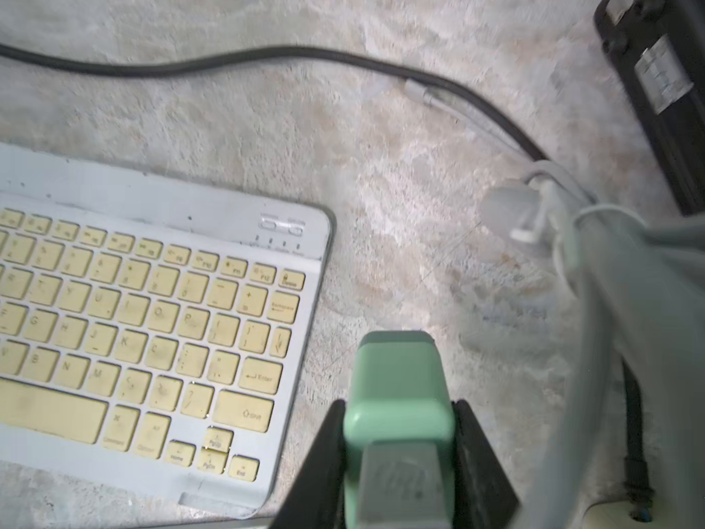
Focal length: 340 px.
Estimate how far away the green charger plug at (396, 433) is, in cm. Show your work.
Real size ≈ 2.5 cm
Edge pixels: (343, 433), (454, 433)
Size in pixels = 454 - 343 = 111 px
Depth = focal length * real size / size in pixels = 340 * 2.5 / 111 = 7.7 cm
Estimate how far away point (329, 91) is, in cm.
23.1
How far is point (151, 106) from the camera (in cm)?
22.4
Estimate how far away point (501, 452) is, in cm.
18.3
